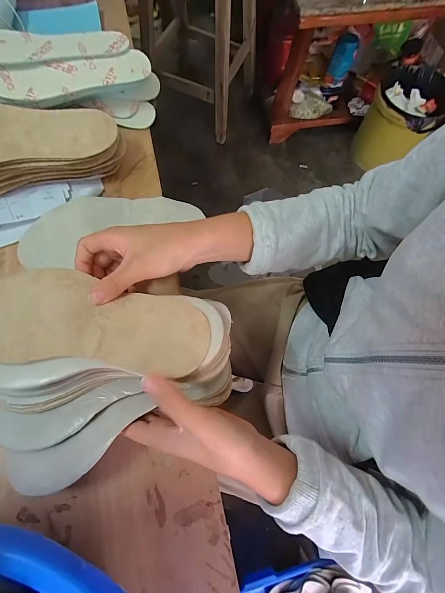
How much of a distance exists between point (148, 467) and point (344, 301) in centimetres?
30.2

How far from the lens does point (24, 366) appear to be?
23.3 cm

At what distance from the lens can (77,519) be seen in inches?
10.01

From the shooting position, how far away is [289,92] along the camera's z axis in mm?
1145

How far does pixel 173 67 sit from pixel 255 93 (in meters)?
0.41

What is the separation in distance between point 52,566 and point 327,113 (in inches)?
58.36

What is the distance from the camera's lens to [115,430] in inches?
9.55

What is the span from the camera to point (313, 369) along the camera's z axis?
0.39 m

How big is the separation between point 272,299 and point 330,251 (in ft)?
0.51

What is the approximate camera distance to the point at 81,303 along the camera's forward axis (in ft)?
0.87

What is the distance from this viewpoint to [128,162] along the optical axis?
1.336ft

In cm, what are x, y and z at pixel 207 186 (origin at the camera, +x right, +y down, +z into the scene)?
(-6.6, -45.8, 123.6)

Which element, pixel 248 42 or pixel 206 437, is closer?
pixel 206 437

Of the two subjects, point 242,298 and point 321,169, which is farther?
point 321,169

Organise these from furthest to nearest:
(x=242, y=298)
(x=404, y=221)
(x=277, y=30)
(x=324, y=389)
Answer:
(x=277, y=30)
(x=242, y=298)
(x=324, y=389)
(x=404, y=221)

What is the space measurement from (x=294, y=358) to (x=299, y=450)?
21.3 cm

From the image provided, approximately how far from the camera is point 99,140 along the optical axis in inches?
14.03

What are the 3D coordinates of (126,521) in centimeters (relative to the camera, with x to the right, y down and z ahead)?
(-9.3, 21.6, 25.7)

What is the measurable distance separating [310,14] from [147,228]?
1029 millimetres

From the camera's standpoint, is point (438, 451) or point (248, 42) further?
point (248, 42)

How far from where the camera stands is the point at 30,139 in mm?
354

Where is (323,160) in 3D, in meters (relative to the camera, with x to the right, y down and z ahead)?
(0.434, -0.582, 1.295)

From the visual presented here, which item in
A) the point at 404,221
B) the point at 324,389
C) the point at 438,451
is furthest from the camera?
the point at 324,389
